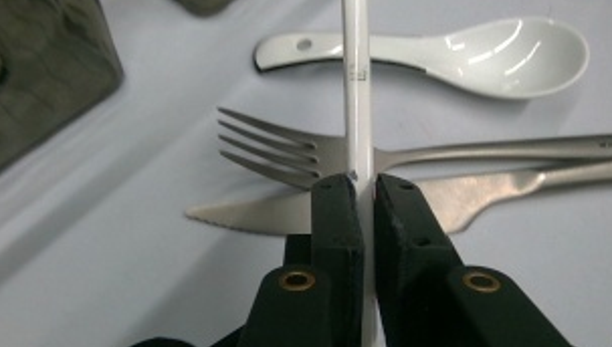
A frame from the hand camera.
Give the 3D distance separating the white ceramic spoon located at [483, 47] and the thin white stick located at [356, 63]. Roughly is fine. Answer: ~11 centimetres
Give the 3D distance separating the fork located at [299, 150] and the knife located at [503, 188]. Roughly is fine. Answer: ~8 centimetres
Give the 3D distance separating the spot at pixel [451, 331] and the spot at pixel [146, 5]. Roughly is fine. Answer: ~18 centimetres
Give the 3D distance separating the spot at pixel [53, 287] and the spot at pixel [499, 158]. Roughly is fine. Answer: ~16 centimetres
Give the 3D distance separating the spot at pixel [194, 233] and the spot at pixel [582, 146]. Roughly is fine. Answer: ~16 centimetres
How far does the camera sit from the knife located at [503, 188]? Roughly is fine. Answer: Close to 17 centimetres.
